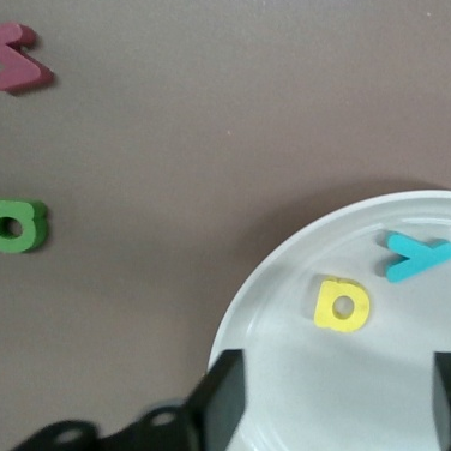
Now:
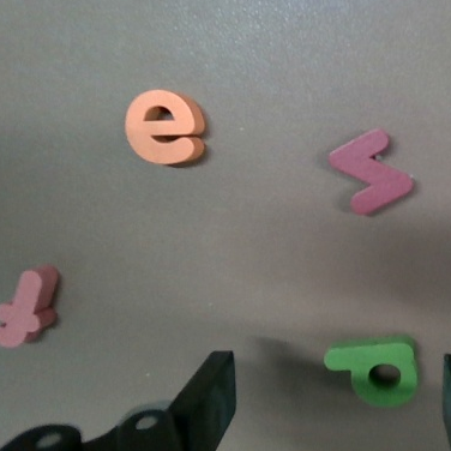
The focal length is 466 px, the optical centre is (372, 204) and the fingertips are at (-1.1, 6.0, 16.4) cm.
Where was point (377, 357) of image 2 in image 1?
[2, 210]
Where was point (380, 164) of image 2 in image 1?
[17, 53]
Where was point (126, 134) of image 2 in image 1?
out of view
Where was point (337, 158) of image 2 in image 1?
out of view
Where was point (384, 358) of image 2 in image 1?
[8, 212]
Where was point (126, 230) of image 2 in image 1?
out of view
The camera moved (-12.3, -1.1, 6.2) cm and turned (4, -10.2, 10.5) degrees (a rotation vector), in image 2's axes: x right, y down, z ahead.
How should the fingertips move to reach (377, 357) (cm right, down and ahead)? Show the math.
In image 1: (2, 210)
Lens distortion: small
With the camera's turn undone = (2, 210) rotated by (-4, 10.2, -10.5) degrees = (128, 293)
Disparity in x = 128 - 377 = -249 px
Pixels from centre = 128 - 372 = -244 px
Depth = (focal length × move right - pixels from centre × move ahead) / disparity = (466 × (-12.3) - (-244) × 6.2) / (-249) = (-5731.8 - (-1512.8)) / (-249) = -4219 / (-249) = 16.9 cm
Right of the camera = (x - centre x) × depth / focal length = (377 - 372) × 16.9 / 466 = 0.2 cm
Down from the camera = (y - centre y) × depth / focal length = (357 - 204) × 16.9 / 466 = 5.5 cm
From the fingertips = (right, down, depth) - fingertips = (0.2, 5.5, 16.9) - (-1.1, 6.0, 16.4) = (1.3, -0.5, 0.5) cm
If I closed now, would that point be between the fingertips? maybe
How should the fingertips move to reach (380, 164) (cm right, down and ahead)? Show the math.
In image 1: (17, 53)
Lens distortion: small
With the camera's turn undone = (17, 53) rotated by (-4, 10.2, -10.5) degrees = (122, 154)
Disparity in x = 122 - 380 = -258 px
Pixels from centre = 122 - 372 = -250 px
Depth = (focal length × move right - pixels from centre × move ahead) / disparity = (466 × (-12.3) - (-250) × 6.2) / (-258) = (-5731.8 - (-1550)) / (-258) = -4181.8 / (-258) = 16.2 cm
Right of the camera = (x - centre x) × depth / focal length = (380 - 372) × 16.2 / 466 = 0.3 cm
Down from the camera = (y - centre y) × depth / focal length = (164 - 204) × 16.2 / 466 = -1.4 cm
From the fingertips = (right, down, depth) - fingertips = (0.3, -1.4, 16.2) - (-1.1, 6.0, 16.4) = (1.4, -7.4, -0.2) cm
If I closed now, would that point be between the fingertips? no
